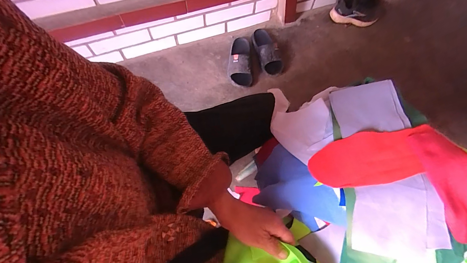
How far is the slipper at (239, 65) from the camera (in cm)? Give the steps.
Edges: (238, 37), (242, 87)
Physical size across the line of sight ~ 22.7 cm
Apparent size = sqrt((242 - 238)**2 + (87 - 37)**2) = 50 px
Focal length ~ 220 px
Depth = focal length * physical size / apparent size = 220 * 22.7 / 50 = 99.9 cm
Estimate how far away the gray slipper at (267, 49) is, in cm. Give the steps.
Edges: (259, 28), (276, 75)
Physical size across the line of sight ~ 22.8 cm
Apparent size = sqrt((276 - 259)**2 + (75 - 28)**2) = 50 px
Depth = focal length * physical size / apparent size = 220 * 22.8 / 50 = 100.3 cm
